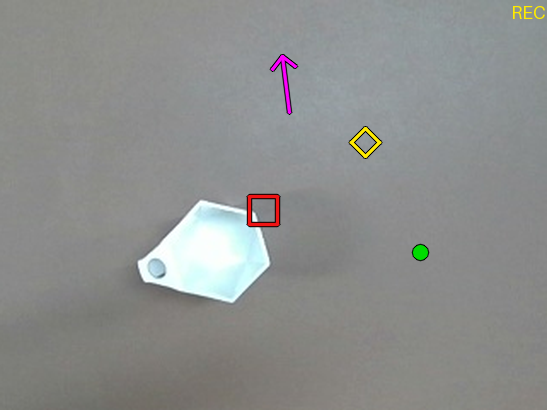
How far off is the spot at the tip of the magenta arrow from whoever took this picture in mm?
624

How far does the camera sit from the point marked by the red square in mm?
631

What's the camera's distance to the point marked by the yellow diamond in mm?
628

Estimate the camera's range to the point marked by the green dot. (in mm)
633

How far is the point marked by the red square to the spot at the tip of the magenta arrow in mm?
142

